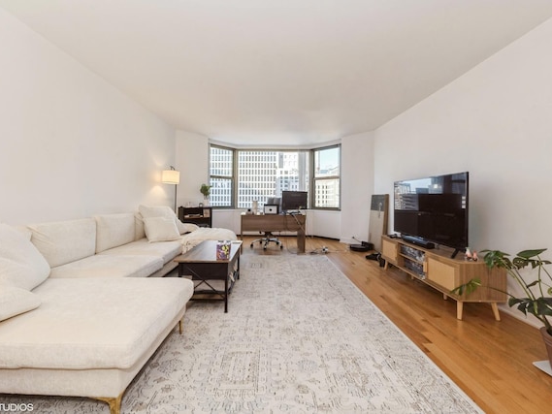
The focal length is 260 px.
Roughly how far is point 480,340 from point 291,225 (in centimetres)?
352

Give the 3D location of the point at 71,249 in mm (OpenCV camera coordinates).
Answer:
(-1947, 404, 2401)

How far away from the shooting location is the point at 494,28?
7.49 ft

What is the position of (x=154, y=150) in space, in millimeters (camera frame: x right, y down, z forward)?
(-2273, -1054, 4785)

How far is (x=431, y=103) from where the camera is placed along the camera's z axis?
370 cm

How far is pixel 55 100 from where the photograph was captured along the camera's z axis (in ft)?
8.50

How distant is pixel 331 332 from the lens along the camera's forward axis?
211 centimetres

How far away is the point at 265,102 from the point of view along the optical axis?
12.8 ft

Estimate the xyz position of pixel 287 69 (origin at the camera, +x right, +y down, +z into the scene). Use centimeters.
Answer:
(12, -154, 292)

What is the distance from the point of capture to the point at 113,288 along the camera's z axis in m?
1.73

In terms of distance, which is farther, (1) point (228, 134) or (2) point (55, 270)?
(1) point (228, 134)

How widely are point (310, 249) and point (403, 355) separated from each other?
12.3ft

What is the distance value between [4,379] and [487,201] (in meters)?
3.88

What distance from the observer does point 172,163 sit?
5.62 m

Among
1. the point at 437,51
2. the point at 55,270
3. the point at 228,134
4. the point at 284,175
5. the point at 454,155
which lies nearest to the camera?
the point at 55,270

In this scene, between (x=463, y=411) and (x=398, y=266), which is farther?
(x=398, y=266)

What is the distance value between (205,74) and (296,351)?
3.00 metres

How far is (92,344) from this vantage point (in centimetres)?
112

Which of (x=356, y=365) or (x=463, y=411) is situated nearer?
(x=463, y=411)

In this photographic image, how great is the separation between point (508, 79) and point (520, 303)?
2095 millimetres

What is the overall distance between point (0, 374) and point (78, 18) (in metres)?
2.57

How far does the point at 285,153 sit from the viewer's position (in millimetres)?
7234

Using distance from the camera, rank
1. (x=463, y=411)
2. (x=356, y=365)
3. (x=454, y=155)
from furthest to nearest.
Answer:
(x=454, y=155), (x=356, y=365), (x=463, y=411)
